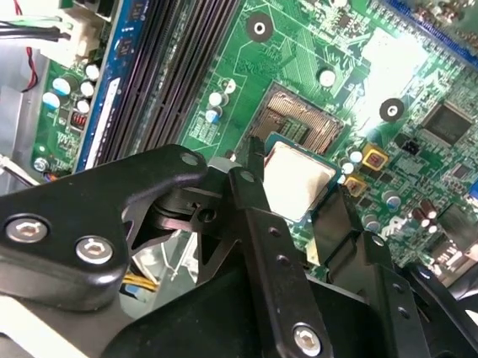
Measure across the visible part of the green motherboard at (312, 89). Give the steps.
True span ≈ 15.2 cm
Endpoints: (224, 41), (475, 179)
Span in the image = √((475 − 224)² + (179 − 41)²) = 286 px
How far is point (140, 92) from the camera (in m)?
0.157
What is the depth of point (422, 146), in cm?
17.6
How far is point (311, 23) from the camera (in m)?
0.147
